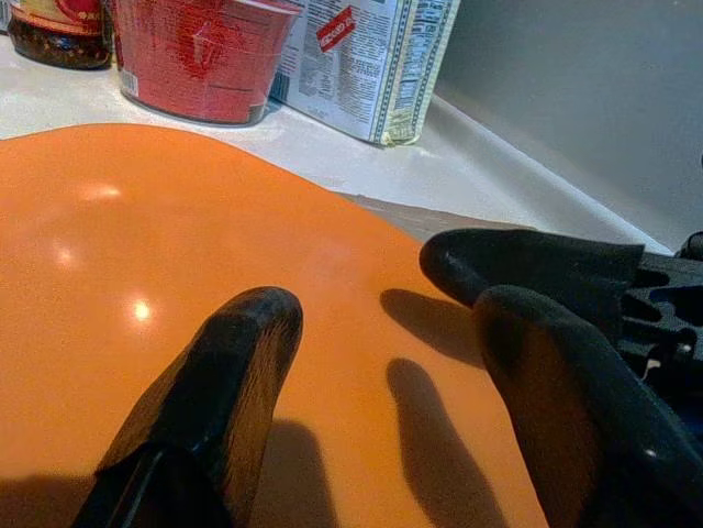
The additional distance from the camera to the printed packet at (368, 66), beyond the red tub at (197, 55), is 6 cm.
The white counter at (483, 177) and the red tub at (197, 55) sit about 23 cm from each other.
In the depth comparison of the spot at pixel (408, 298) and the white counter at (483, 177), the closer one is the spot at pixel (408, 298).
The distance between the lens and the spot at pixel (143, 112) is 29 cm.
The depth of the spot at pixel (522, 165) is 34 cm.
